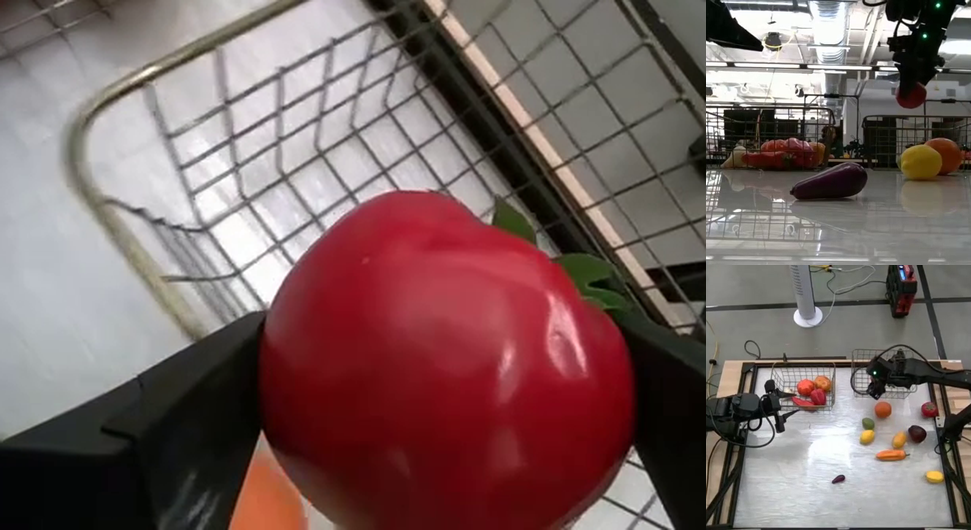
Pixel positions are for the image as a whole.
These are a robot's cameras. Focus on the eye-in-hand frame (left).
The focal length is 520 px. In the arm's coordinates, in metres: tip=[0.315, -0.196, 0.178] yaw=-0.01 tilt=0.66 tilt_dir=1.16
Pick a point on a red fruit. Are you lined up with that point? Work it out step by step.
Red fruit: pixel (443, 362)
Spot straight below the gripper: (438, 334)
Error right in the picture: about -0.010 m
Error up in the picture: about -0.006 m
Picture right, in the arm's axes = (cos(yaw), sin(yaw)) = (cos(-0.01), sin(-0.01)) = (1.000, -0.010)
Picture up, in the arm's axes = (-sin(yaw), cos(yaw)) = (0.010, 1.000)
Move = error right * picture right + error up * picture up = -0.010 * (1.000, -0.010) + (-0.006) * (0.010, 1.000) = (-0.010, -0.006) m
Target = tip + move = (0.315, -0.196) + (-0.010, -0.006) = (0.305, -0.202) m
Distance to move = sqrt((-0.010)^2 + (-0.006)^2) = 0.012 m
Lined up (within 0.02 m)? 0.012 < 0.02, so yes
